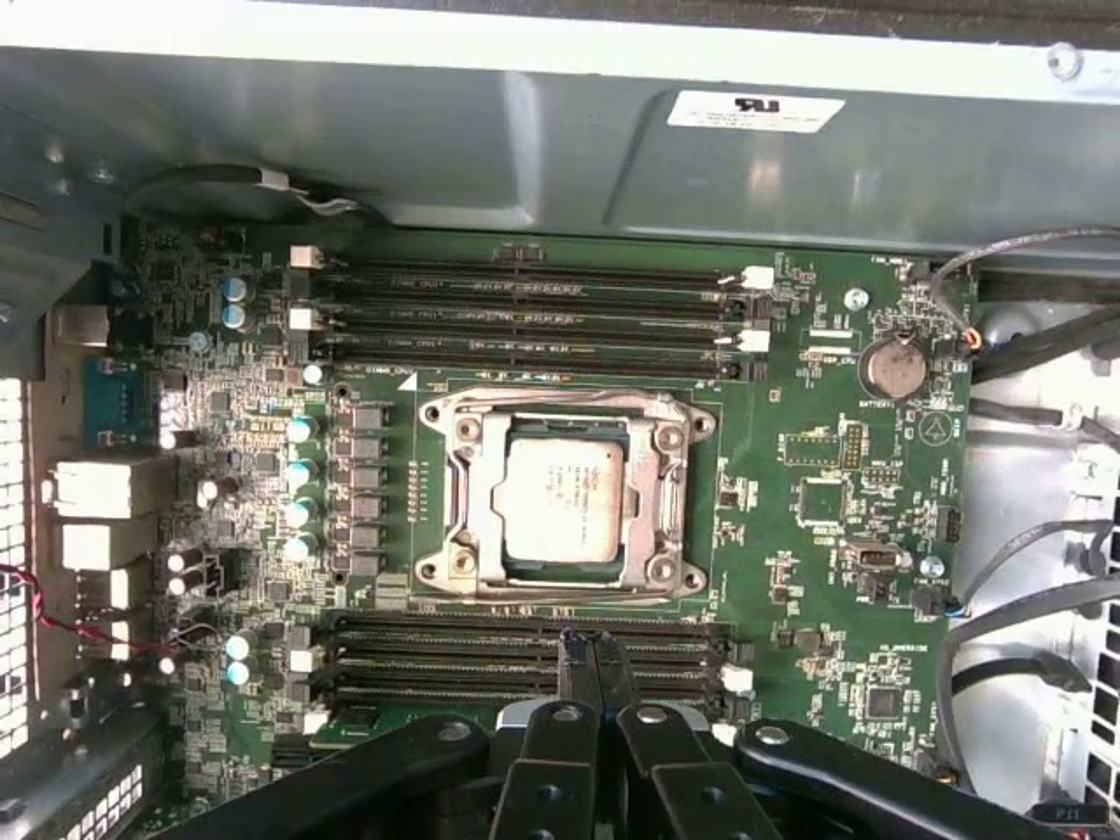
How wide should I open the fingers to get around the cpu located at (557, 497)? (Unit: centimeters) 4.4
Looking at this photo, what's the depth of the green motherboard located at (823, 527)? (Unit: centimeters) 25.2
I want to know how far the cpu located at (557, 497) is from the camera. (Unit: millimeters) 241
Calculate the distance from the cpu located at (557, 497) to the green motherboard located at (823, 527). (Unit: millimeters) 98
